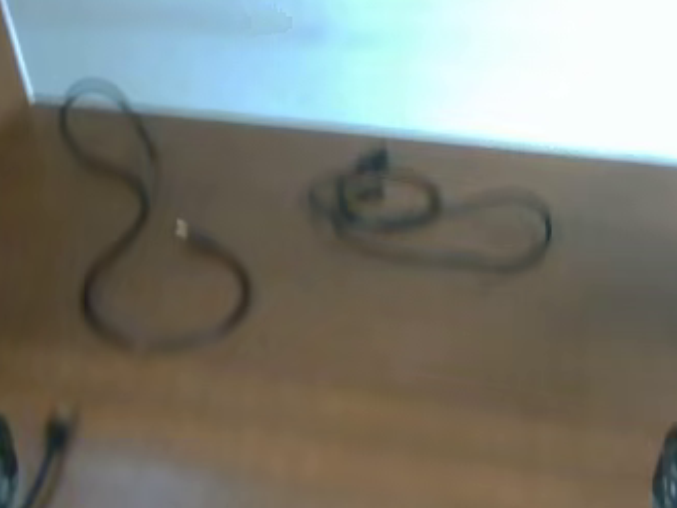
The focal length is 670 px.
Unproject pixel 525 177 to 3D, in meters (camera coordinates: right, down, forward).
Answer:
(0.221, -0.090, 0.781)

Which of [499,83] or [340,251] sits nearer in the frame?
[340,251]

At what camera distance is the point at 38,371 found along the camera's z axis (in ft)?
1.768

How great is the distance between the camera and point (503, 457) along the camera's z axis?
0.486 meters

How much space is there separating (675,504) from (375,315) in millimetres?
503

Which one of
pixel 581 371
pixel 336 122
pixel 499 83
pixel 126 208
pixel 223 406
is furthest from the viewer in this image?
pixel 336 122

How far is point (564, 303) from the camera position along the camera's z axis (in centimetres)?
61.6

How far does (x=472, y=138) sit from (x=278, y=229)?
30.0cm

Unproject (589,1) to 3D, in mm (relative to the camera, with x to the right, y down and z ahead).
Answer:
(277, -279, 715)

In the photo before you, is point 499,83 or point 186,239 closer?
point 186,239

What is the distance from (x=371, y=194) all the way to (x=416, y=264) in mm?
126

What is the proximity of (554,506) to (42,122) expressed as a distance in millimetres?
749

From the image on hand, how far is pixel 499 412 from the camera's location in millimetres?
517

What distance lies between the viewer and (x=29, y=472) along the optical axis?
0.468 metres

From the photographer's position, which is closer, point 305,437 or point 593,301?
point 305,437

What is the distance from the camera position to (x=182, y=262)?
0.648 metres

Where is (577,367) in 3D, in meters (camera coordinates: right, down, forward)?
(0.198, 0.093, 0.555)

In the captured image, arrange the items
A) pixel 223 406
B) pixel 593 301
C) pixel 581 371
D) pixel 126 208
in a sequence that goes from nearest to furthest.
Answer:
pixel 223 406
pixel 581 371
pixel 593 301
pixel 126 208

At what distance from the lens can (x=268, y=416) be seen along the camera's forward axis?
0.510 m

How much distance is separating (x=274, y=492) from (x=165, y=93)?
0.584 meters

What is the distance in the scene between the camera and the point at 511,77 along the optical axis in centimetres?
78.4

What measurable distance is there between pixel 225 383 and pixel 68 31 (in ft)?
1.815

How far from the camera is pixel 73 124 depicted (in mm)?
858
